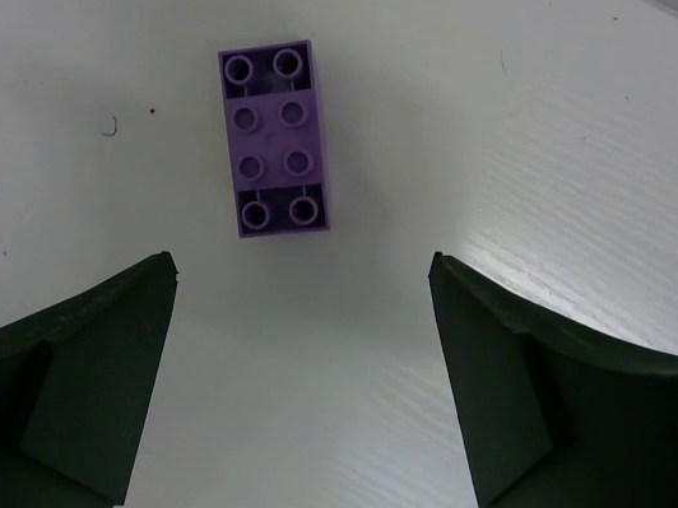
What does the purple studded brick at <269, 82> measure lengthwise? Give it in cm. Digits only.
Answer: 6
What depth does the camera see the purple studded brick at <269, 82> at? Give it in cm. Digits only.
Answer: 17
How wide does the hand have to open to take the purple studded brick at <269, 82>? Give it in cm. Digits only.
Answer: 3
